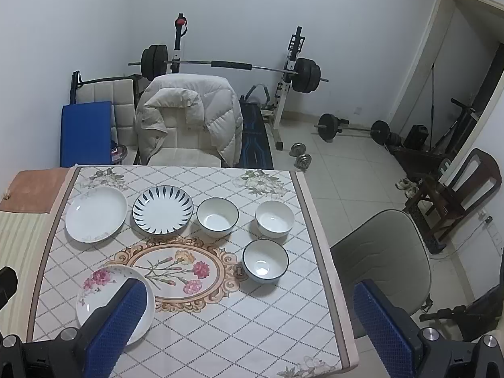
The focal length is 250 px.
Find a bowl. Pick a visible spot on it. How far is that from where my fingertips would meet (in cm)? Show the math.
Where the fingertips would meet: pixel (252, 277), depth: about 12.9 cm
Bowl: pixel (266, 260), depth: about 66.6 cm
Ahead = object depth - fingertip depth = 66.6 - 12.9 = 53.7 cm
Right of the fingertips: about 4.3 cm
Down from the fingertips: about 10.1 cm
Total distance = sqrt(ahead^2 + right^2 + down^2) = sqrt(53.7^2 + 4.3^2 + 10.1^2) = 54.8 cm
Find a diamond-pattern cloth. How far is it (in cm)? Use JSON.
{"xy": [266, 334], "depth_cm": 53.5}
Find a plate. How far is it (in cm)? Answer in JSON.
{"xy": [163, 209], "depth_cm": 71.6}
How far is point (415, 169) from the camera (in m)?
2.37
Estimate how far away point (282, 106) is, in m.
2.20
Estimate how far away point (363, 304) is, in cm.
10.4
